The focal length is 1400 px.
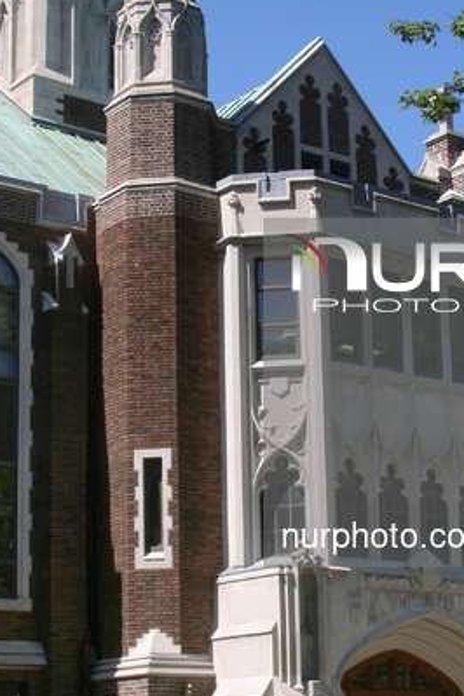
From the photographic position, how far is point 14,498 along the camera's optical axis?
23.5 metres

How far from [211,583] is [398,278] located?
689 centimetres

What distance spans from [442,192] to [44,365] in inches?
391

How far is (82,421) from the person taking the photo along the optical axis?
24.2 metres

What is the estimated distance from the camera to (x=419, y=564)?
23241 millimetres

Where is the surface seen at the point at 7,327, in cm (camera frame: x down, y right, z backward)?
(-36, -384, -2416)

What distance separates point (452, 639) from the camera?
2393cm

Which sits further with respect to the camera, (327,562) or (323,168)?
(323,168)

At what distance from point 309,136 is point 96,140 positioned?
5.85 meters

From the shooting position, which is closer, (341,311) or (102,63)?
(341,311)

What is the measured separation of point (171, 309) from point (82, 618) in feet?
17.7

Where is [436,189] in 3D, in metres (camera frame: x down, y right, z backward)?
(-3.34, 4.32, -29.52)

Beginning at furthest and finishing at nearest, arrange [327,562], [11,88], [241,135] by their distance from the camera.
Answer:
[11,88] > [241,135] > [327,562]

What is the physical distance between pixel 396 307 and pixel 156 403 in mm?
4949

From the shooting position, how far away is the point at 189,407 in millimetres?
23635

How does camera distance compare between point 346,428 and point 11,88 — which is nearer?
point 346,428

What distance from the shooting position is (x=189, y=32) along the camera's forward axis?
26.0 meters

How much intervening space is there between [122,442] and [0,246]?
159 inches

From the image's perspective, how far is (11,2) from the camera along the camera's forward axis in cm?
3998

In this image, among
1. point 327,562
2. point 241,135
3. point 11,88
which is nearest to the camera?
point 327,562

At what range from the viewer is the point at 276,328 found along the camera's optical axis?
24.2 metres

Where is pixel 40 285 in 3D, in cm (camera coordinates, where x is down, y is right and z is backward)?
(-109, -333, -2456)

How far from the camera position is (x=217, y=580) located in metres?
22.9
